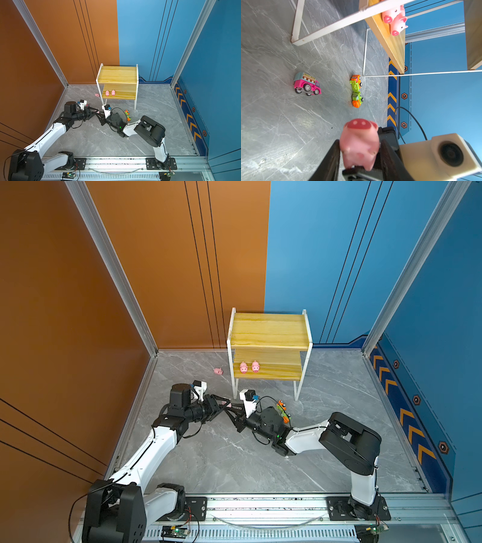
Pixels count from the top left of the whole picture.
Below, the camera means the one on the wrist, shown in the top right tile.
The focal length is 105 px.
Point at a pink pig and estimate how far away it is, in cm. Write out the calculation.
Pixel: (359, 144)
Opposite edges: (339, 141), (379, 146)
Size in pixels = √((379 − 339)² + (146 − 141)²) = 40 px
Real size ≈ 3.2 cm
Depth = focal length × real size ÷ size in pixels = 105 × 3.2 ÷ 40 = 8.4 cm
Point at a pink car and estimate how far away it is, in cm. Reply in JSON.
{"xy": [307, 84], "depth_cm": 19.9}
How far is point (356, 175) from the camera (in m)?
0.087
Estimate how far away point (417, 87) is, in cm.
75.8
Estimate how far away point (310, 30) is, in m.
0.235
